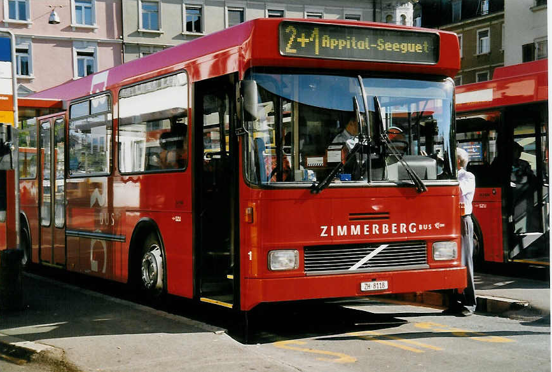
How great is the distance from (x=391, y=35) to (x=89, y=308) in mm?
4849

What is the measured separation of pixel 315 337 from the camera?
8.09 meters

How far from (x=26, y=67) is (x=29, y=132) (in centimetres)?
2446

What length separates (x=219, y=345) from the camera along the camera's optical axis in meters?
7.39

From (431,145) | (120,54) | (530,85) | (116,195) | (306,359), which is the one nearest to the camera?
(306,359)

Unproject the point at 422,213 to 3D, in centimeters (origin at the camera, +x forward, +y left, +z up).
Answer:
(830, -150, -28)

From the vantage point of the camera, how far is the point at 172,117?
9.45 m

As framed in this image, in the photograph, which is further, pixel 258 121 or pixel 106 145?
pixel 106 145

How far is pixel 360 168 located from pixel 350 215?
0.49 metres

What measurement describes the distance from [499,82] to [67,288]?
767cm

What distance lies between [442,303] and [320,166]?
3.44 metres

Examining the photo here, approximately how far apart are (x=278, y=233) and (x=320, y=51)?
1839 millimetres

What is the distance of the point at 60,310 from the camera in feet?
32.3

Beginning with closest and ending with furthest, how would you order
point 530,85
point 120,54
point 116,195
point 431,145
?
1. point 431,145
2. point 116,195
3. point 530,85
4. point 120,54

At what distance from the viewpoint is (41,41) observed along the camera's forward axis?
40.3 meters

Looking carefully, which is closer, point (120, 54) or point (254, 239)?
point (254, 239)

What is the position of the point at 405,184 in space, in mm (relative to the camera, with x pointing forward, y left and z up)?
(8234, -1316, 13)

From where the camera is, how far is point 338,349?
7.49 metres

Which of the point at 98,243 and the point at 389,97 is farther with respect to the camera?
the point at 98,243

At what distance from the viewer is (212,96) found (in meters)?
8.81

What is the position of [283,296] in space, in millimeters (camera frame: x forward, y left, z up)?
(7707, -70, -1047)

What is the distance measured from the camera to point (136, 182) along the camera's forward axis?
405 inches

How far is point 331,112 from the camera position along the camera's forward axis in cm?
790
